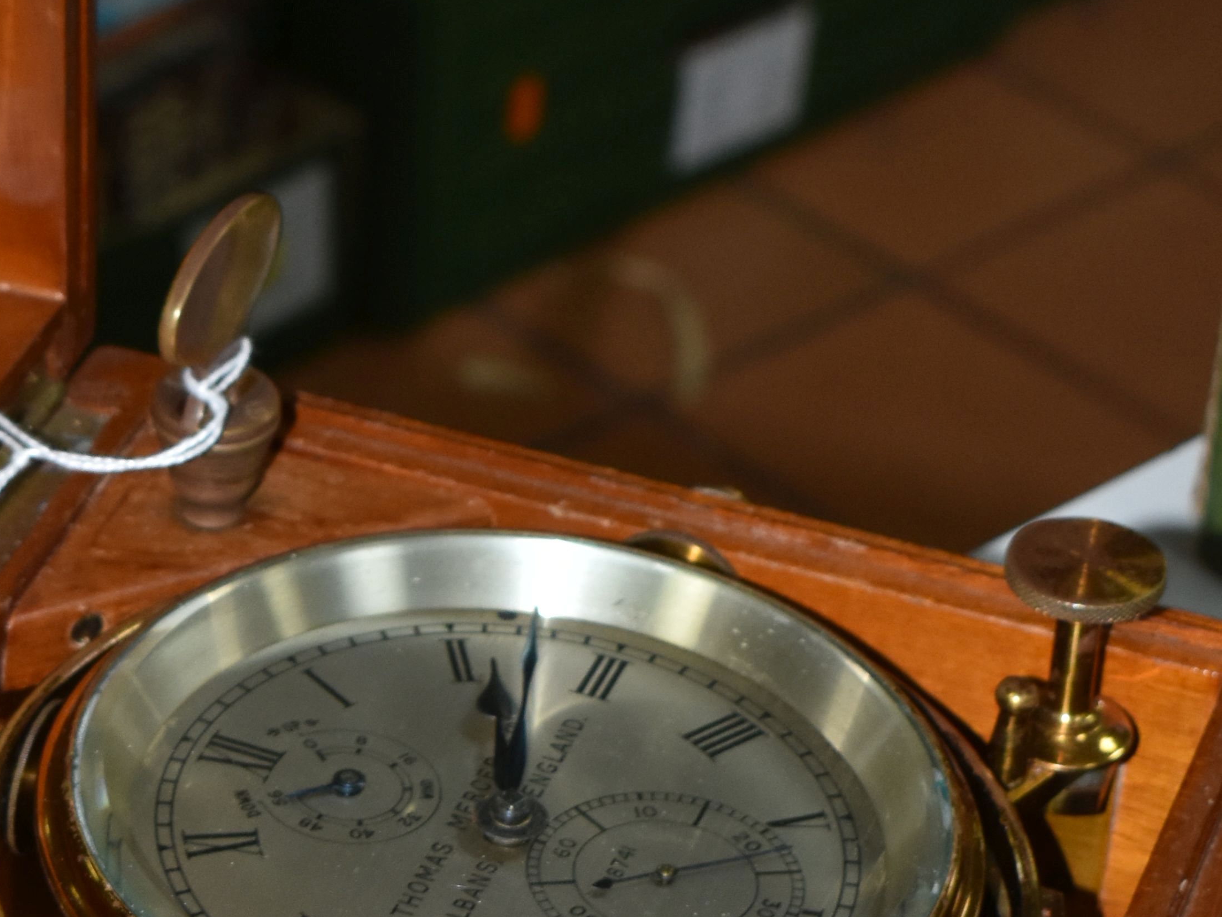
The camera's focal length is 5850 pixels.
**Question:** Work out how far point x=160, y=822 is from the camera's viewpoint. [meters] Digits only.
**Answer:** 0.746

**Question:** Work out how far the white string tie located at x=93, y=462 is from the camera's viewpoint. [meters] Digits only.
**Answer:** 0.799

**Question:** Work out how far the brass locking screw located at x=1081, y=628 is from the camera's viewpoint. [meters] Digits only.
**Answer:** 0.752

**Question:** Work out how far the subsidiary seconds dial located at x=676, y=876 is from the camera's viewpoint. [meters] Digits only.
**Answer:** 0.738

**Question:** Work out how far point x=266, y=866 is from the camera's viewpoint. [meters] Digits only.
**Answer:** 0.739

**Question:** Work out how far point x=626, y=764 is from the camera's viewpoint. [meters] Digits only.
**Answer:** 0.757

